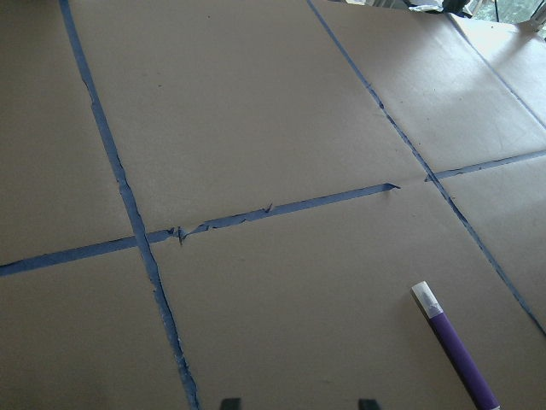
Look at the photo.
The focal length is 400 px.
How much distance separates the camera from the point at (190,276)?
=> 337 mm
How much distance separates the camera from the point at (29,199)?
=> 323 mm
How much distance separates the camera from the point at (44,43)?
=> 421 mm
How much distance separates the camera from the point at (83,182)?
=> 349 mm
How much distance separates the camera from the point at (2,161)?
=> 333 mm
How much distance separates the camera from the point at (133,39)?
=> 476 mm
